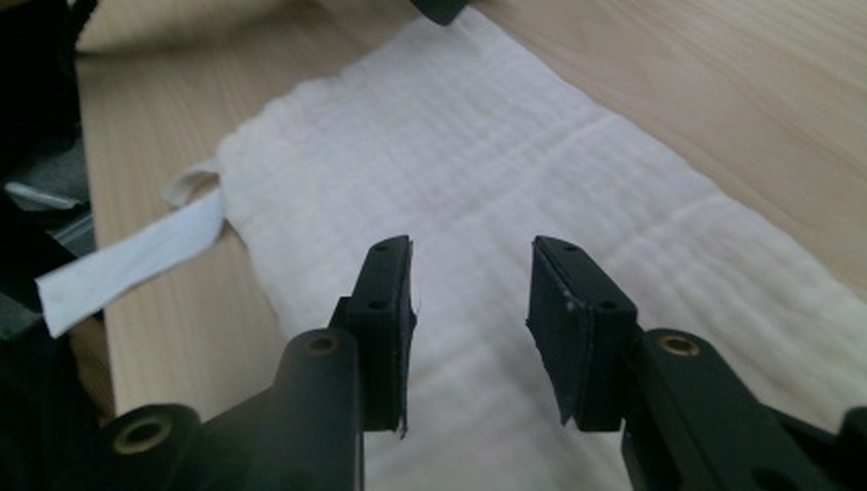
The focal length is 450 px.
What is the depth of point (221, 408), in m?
0.153
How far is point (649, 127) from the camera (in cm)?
17.2
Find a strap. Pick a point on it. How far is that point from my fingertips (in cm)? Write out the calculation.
Where the fingertips would meet: at (467, 271), depth ≈ 11.2 cm
Strap: at (123, 262), depth ≈ 20.0 cm
Forward = object depth - fingertip depth = 20.0 - 11.2 = 8.8 cm
Right of the fingertips ≈ -14.9 cm
Down from the fingertips ≈ 0.2 cm
Straight-line distance = √(forward² + right² + down²) = √(8.8² + (-14.9)² + 0.2²) = 17.3 cm
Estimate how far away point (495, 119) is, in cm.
19.0
